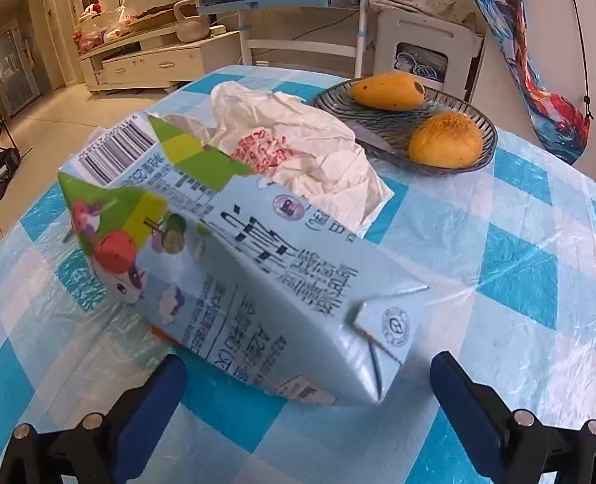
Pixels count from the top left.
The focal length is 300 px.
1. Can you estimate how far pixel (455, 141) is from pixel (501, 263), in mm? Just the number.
84
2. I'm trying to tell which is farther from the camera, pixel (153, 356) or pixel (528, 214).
pixel (528, 214)
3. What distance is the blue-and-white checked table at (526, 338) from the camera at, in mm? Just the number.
105
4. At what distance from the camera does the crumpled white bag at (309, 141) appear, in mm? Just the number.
125
